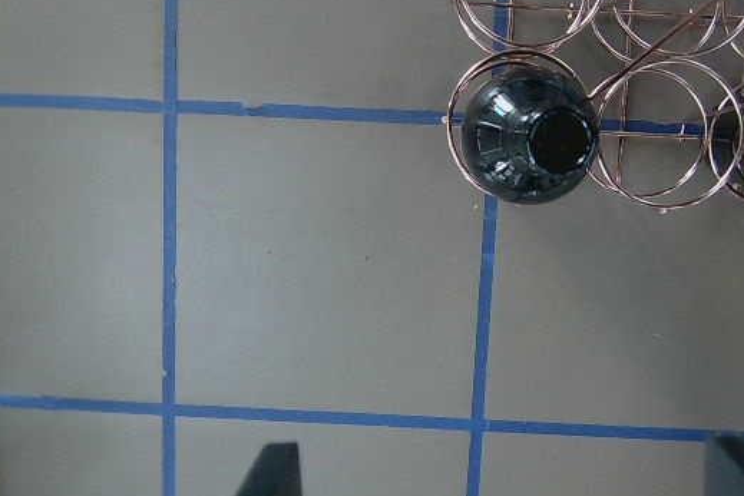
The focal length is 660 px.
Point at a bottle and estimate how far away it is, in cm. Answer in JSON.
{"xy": [529, 125], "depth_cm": 24.7}
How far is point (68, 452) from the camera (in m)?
0.531
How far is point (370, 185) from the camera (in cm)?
50.3
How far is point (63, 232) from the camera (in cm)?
51.0
